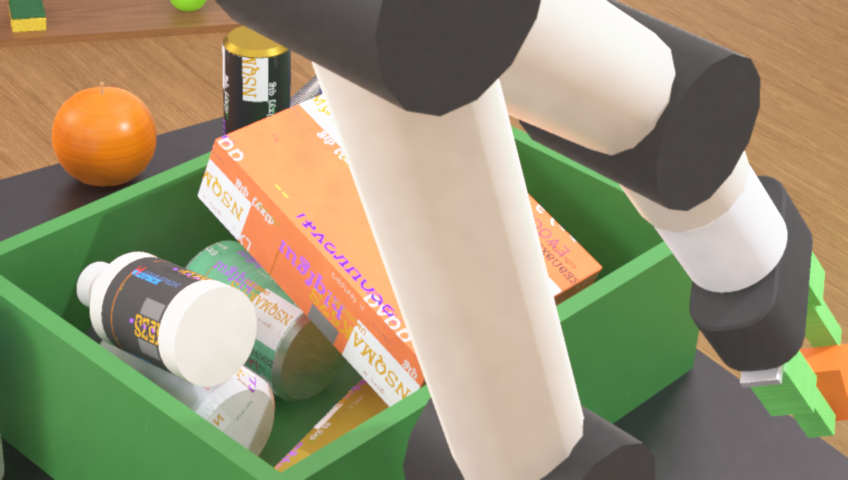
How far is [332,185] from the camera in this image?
110.6 centimetres

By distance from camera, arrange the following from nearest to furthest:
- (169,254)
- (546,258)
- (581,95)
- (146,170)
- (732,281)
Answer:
1. (581,95)
2. (732,281)
3. (546,258)
4. (169,254)
5. (146,170)

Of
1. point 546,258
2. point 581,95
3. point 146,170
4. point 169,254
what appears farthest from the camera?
point 146,170

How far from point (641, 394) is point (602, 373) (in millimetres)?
67

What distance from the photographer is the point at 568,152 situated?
85.1cm

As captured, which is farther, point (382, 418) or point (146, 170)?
point (146, 170)

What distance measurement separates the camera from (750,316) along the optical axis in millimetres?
907

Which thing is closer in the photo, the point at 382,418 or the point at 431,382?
the point at 431,382

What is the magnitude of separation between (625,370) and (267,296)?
0.24 meters

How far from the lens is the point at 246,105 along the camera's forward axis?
1.33m

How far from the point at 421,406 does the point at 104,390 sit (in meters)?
0.19

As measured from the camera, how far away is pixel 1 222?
1.33m

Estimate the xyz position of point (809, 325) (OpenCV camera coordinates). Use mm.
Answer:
(231, 51, 1029)

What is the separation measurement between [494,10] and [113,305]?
0.51 meters

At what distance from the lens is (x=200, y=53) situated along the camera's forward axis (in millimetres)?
3166

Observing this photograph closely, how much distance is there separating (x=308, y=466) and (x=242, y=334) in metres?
0.12

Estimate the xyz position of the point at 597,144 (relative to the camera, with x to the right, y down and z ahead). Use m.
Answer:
(0.080, -0.044, 0.789)

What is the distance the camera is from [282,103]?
1343 mm

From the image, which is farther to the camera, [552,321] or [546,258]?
[546,258]

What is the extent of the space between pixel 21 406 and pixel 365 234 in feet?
0.80

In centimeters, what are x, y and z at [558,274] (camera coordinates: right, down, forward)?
(8.8, 2.2, 111.7)

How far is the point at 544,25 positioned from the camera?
64.7cm

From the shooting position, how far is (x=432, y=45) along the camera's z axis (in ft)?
1.82
